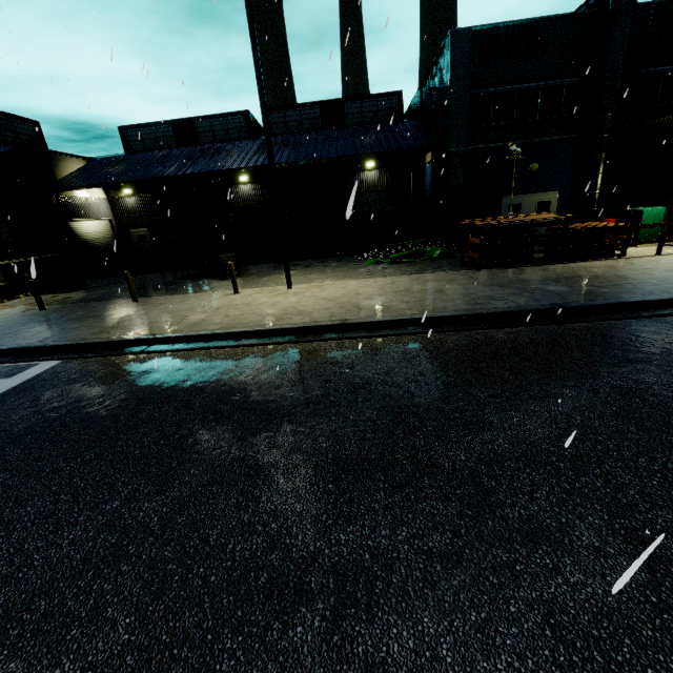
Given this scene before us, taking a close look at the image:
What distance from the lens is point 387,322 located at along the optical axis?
8.14 metres

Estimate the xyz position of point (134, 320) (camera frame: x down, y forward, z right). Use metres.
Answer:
(-0.51, 10.51, -6.32)

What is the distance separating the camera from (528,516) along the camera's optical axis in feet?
10.4

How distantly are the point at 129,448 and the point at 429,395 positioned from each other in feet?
14.7

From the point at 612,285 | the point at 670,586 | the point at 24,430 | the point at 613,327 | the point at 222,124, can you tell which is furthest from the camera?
the point at 222,124

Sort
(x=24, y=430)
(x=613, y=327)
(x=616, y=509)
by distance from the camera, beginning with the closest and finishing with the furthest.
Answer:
1. (x=616, y=509)
2. (x=24, y=430)
3. (x=613, y=327)

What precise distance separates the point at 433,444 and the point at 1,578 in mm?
4537

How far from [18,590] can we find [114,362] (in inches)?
230

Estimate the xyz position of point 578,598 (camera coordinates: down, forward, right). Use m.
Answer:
(1.95, 2.50, 1.80)

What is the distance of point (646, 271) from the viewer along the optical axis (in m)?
10.1

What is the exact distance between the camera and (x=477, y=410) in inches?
190

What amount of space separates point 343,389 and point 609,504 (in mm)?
3618

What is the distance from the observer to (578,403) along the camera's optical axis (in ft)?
15.6

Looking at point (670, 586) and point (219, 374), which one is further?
point (219, 374)

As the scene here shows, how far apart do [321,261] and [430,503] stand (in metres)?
17.9

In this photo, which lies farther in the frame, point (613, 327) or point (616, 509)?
point (613, 327)

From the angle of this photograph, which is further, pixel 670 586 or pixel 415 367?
pixel 415 367

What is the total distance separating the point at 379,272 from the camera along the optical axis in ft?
48.7

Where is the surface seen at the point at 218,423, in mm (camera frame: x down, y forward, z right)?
(1327, 5148, -1810)

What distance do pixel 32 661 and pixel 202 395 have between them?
380 cm

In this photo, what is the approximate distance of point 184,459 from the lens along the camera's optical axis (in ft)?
14.5

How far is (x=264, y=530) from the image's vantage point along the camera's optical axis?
3305 millimetres

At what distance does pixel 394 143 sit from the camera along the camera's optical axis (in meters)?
19.9
